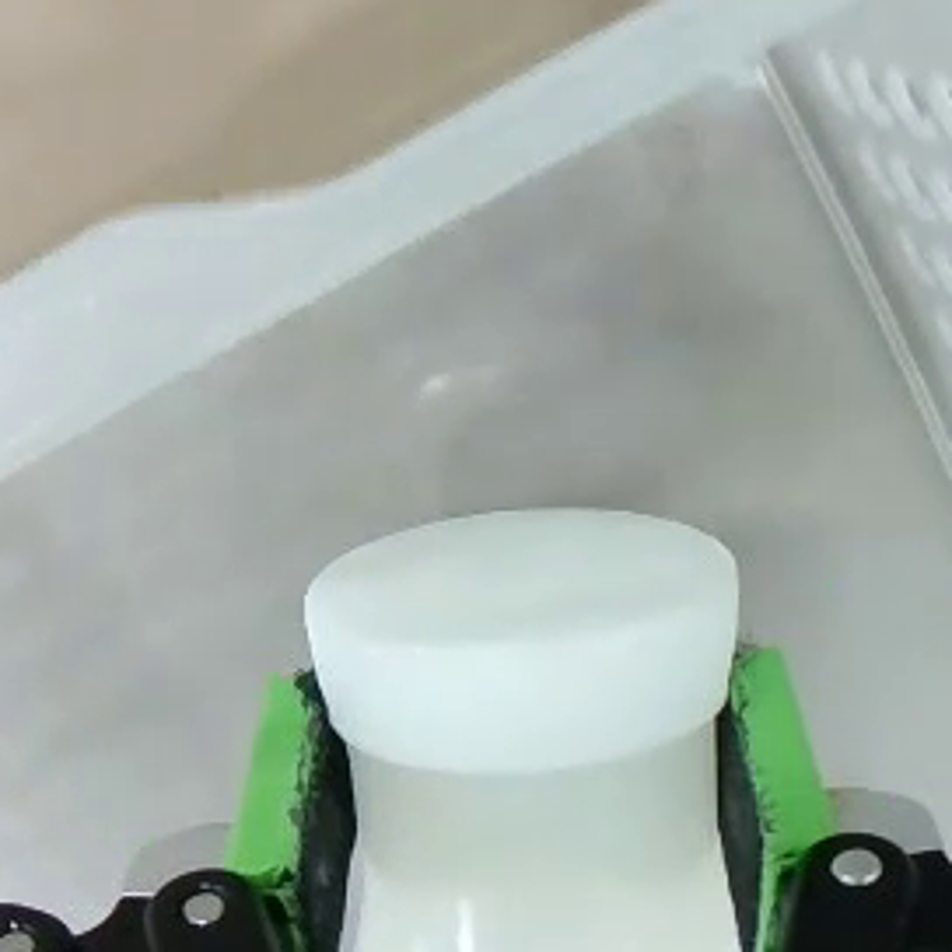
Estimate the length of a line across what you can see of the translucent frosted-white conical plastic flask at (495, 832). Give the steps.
Actual span ≈ 3.9 cm
Endpoints: (360, 838), (714, 823)
Span in the image = √((714 - 360)² + (838 - 823)²) = 354 px
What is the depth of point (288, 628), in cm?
17.8
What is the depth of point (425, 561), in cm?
14.0
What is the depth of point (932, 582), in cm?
18.5
